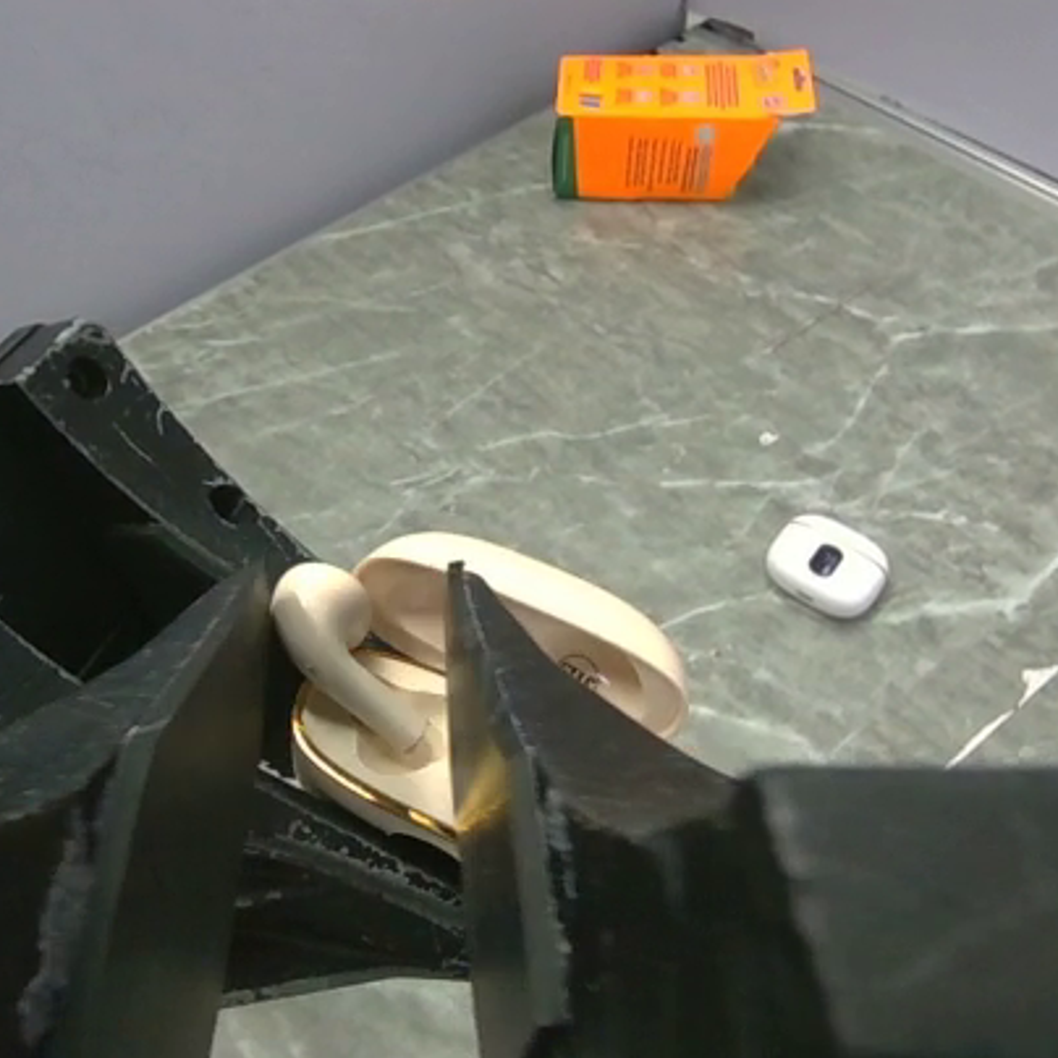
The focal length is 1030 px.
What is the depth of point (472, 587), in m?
0.138
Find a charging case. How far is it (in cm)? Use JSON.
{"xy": [616, 656], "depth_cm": 14.6}
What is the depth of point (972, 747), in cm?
45.7
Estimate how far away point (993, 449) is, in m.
0.554
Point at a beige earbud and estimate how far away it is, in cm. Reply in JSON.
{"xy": [320, 603], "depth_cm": 15.8}
